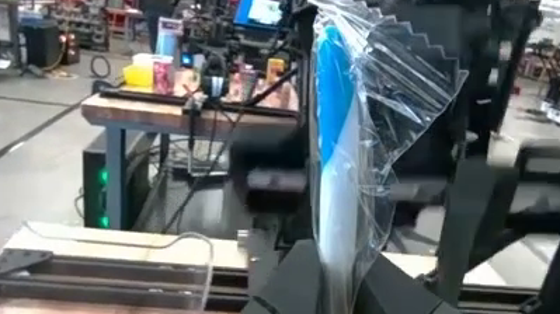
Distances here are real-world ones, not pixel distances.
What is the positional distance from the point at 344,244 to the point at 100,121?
1.610m

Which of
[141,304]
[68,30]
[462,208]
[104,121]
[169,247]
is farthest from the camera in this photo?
[68,30]

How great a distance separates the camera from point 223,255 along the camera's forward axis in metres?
0.685

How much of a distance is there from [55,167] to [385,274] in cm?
353.1

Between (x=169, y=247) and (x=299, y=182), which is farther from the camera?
(x=169, y=247)

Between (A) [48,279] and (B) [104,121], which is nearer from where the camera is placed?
(A) [48,279]

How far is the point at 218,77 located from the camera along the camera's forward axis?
5.110 ft

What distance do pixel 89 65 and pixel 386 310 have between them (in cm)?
597.1

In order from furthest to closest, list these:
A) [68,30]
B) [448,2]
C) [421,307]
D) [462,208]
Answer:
[68,30]
[448,2]
[462,208]
[421,307]

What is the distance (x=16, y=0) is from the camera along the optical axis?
16.624ft

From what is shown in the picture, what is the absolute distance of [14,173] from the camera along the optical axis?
10.019 ft

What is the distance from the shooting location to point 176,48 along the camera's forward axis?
91.17 inches

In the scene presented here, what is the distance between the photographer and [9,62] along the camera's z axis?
17.122ft

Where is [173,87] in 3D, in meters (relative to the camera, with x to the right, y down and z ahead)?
(-0.426, -0.275, 1.862)

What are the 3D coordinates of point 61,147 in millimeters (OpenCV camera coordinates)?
(-1712, -66, 3610)

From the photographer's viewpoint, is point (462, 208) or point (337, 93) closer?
point (337, 93)

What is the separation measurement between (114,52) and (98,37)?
23.0 centimetres

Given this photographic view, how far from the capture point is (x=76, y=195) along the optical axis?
9.419 feet

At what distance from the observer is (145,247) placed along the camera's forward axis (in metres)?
0.676

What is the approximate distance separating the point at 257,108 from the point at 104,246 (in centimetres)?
113.1

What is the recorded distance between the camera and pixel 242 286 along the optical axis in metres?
0.606

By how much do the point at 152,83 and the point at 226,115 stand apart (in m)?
0.433

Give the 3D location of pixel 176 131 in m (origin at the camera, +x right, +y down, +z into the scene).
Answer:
(-0.357, -0.087, 1.592)
